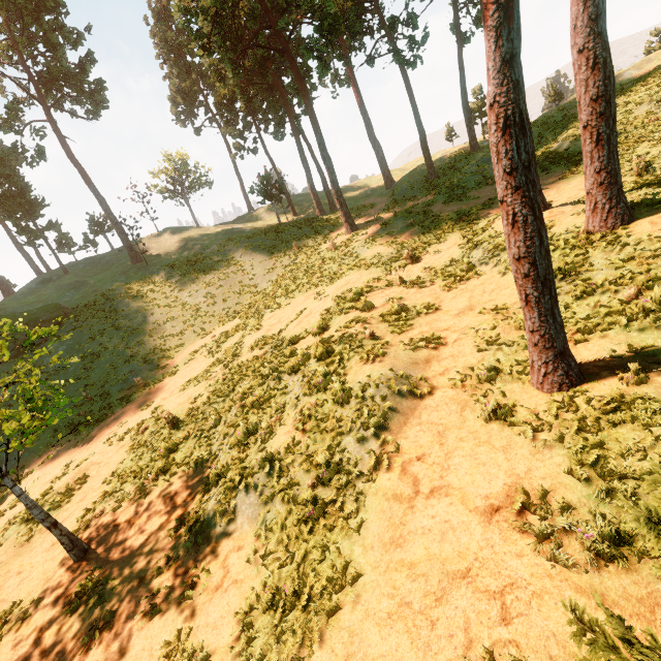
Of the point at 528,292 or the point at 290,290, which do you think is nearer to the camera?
the point at 528,292

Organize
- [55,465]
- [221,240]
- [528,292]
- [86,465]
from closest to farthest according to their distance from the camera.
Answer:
[528,292]
[86,465]
[55,465]
[221,240]

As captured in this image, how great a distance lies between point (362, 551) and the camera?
5430mm

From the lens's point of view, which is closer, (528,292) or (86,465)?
(528,292)

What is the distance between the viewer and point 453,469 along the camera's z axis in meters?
5.86

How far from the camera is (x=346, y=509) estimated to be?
629 cm

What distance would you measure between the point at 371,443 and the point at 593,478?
12.2ft

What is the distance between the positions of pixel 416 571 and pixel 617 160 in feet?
37.4

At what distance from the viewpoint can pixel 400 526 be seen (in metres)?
5.43

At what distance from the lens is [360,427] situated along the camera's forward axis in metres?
7.51

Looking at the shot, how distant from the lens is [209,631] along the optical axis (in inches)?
227

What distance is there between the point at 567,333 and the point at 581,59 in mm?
7180

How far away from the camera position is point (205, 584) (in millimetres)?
6699

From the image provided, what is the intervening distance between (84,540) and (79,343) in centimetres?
2188

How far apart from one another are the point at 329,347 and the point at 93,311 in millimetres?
28775

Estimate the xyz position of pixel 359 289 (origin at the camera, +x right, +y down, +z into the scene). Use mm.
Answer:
(1278, -1772, 14352)

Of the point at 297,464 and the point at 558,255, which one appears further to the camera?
the point at 558,255

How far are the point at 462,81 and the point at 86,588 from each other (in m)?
38.1

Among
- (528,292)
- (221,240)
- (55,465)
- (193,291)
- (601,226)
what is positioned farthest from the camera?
(221,240)

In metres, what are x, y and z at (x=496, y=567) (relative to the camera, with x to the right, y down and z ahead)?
(2.18, 3.12, 4.35)

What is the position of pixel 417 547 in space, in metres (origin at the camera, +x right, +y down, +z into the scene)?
(1.32, 3.29, 5.01)

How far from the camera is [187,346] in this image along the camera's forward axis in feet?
79.2

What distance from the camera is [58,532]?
9.24 meters
